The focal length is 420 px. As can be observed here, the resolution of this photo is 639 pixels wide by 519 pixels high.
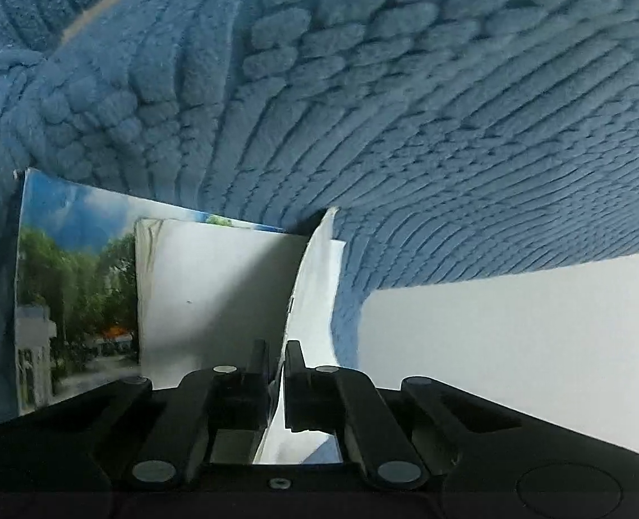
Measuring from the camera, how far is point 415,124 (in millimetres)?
134

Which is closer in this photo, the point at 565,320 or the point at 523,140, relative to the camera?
the point at 523,140

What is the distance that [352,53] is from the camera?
94 millimetres

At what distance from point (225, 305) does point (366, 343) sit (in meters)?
0.33

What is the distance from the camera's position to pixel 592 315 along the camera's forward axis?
378 mm

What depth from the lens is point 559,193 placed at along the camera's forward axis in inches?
7.31

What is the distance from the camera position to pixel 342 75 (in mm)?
103

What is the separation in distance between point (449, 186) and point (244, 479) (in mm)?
162

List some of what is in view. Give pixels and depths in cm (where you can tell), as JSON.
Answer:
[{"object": "white sheet", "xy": [315, 277]}, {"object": "white card", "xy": [213, 288], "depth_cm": 17.2}, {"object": "blue textured cloth", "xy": [392, 92], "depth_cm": 11.3}]

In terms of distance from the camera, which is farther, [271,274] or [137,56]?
[271,274]

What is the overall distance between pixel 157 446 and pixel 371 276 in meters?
0.28

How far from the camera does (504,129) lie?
134 millimetres

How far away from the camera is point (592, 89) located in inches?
4.08

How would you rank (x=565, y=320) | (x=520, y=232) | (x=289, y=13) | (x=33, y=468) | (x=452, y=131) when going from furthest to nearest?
(x=565, y=320) → (x=520, y=232) → (x=452, y=131) → (x=289, y=13) → (x=33, y=468)

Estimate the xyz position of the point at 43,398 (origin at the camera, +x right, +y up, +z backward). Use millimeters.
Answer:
(-82, -43, -101)

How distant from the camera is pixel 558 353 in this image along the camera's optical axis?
1.276ft

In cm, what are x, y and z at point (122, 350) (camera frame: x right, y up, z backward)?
(-6.8, -3.2, -13.1)

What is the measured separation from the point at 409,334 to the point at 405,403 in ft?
1.26
